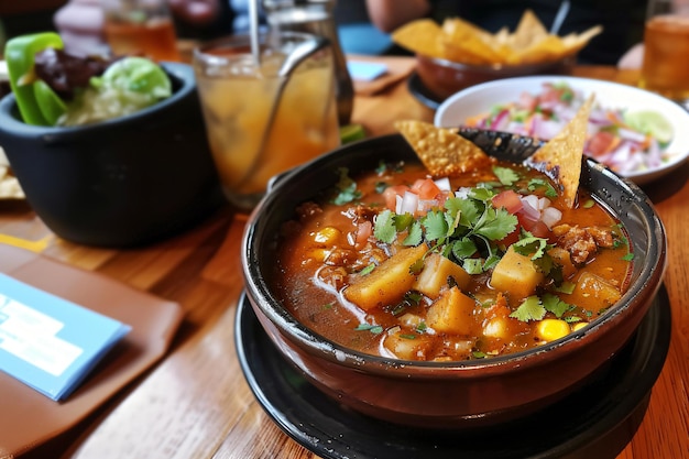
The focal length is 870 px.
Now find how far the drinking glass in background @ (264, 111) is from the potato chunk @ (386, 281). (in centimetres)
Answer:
~17.5 cm
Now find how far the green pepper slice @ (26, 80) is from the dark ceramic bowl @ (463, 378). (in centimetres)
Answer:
~30.8 cm
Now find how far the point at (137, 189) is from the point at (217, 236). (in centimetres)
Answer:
~5.7 cm
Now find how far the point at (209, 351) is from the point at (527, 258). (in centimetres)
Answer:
~16.4 cm
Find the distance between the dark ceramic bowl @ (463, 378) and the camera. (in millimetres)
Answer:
Somewhere near 310 mm.
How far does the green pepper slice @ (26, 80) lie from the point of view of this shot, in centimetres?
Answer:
Roughly 48.0 cm.
